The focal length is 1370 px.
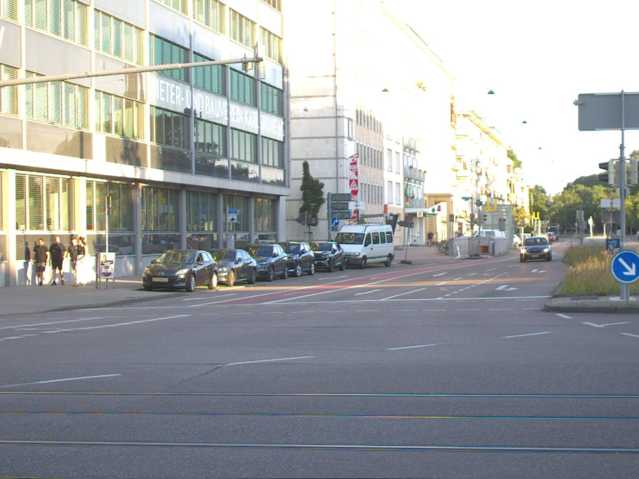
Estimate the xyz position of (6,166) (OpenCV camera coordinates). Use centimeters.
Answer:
(-1086, -252, 4758)

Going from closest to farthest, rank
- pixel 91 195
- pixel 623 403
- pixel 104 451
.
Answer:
pixel 104 451
pixel 623 403
pixel 91 195

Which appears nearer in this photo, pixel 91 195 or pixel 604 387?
pixel 604 387

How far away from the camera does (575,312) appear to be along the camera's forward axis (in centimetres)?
2685

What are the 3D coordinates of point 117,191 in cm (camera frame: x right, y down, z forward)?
(-863, -204, 5851)

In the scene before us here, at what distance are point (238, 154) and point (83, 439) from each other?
214ft

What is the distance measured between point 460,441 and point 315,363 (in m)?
6.00

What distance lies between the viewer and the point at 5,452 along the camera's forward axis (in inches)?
375

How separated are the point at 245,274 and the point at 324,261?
13388mm

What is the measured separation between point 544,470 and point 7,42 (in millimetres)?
40601

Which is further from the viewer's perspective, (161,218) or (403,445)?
(161,218)

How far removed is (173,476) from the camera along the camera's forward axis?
28.0ft

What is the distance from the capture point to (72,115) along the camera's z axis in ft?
173

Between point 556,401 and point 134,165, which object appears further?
point 134,165

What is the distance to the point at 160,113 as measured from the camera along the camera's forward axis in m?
61.9

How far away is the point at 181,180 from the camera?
6638cm

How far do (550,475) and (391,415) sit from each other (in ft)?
10.1

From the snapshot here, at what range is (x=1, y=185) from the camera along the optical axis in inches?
1862

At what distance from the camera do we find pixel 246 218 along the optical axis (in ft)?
246

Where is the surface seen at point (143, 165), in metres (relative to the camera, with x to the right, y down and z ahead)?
(-7.57, -3.18, 58.90)

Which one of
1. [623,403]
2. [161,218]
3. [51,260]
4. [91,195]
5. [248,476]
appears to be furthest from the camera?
[161,218]

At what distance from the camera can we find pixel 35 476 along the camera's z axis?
8681mm

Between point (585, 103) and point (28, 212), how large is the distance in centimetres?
2459
